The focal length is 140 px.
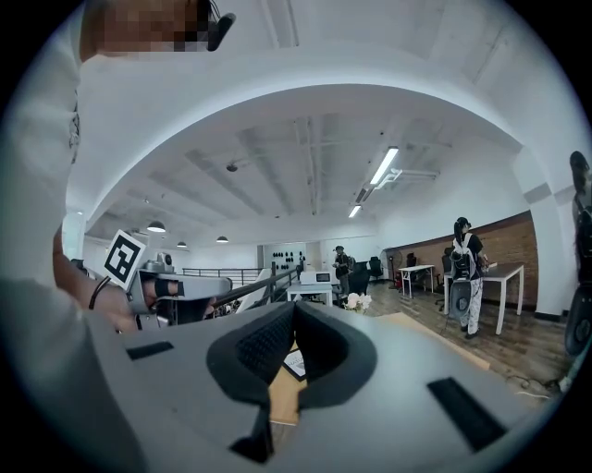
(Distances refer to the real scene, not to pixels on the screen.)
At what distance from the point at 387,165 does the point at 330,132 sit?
120.1 centimetres

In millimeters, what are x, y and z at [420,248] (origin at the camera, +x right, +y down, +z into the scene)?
(3447, 397, 3059)

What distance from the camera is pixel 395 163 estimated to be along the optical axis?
2.653 m

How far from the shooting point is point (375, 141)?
2.200 metres

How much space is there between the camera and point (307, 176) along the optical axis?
3.500 meters

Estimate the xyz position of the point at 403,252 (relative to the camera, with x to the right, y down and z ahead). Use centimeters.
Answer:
(352.8, 58.8, 383.5)

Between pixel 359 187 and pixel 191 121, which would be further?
pixel 359 187

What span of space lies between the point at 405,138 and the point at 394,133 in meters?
0.281

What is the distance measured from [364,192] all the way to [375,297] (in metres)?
2.799

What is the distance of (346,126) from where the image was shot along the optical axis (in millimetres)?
1951

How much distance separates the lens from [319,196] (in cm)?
446.4

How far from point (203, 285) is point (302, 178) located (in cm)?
383.5

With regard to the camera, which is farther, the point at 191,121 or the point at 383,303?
the point at 383,303

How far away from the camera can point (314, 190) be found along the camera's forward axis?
4139 millimetres

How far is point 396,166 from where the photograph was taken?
2760 millimetres

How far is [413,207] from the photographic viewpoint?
3.121 m

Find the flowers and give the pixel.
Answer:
[356,300]

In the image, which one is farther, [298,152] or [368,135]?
[298,152]
